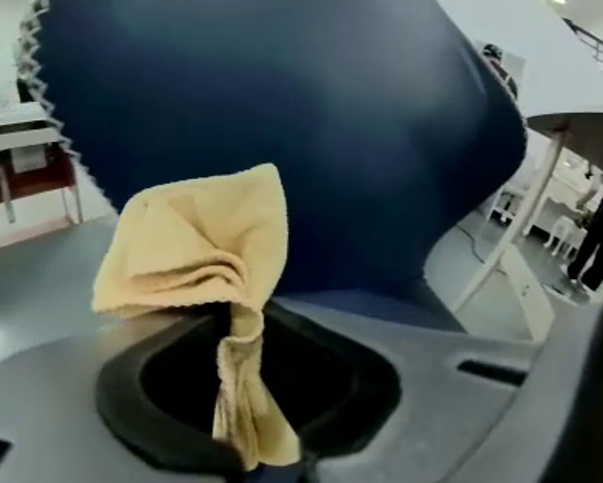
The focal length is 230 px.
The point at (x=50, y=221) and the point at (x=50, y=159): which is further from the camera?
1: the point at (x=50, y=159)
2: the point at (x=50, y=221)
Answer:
2
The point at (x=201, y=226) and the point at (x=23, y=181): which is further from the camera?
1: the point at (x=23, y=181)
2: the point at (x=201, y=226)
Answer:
1
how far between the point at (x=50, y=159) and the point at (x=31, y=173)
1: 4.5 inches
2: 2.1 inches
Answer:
1
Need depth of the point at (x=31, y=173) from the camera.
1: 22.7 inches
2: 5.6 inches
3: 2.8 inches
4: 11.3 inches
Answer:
1
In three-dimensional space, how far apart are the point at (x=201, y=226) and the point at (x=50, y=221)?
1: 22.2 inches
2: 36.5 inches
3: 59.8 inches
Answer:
3
